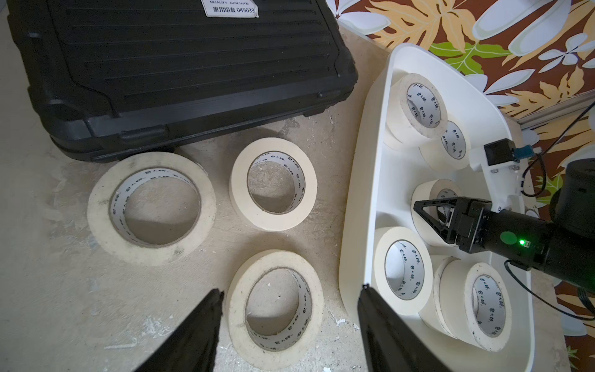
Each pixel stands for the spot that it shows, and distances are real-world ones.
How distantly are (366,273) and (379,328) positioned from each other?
0.539 ft

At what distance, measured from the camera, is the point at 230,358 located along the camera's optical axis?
9.57 inches

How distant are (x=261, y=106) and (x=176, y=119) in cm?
9.3

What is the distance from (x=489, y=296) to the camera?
342 millimetres

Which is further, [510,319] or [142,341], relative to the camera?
[510,319]

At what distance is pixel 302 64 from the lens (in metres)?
0.28

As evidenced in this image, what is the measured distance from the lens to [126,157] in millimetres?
225

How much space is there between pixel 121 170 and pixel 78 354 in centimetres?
16.8

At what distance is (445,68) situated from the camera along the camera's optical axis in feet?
1.28

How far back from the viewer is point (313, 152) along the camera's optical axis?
34.6 cm

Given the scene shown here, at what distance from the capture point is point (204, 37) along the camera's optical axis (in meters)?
0.23

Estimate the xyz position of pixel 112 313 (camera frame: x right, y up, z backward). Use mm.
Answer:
(-187, -126, -212)

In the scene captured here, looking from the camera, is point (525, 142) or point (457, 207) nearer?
point (457, 207)

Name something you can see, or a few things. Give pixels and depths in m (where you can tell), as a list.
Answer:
- white label (231, 8)
- small green light (521, 241): 0.249 m
- black case (180, 73): 0.215 m

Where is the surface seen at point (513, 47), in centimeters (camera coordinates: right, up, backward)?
(51.1, 29.6, -48.5)

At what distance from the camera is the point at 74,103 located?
174 millimetres

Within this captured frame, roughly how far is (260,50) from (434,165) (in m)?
0.40

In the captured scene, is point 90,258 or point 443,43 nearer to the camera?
point 90,258
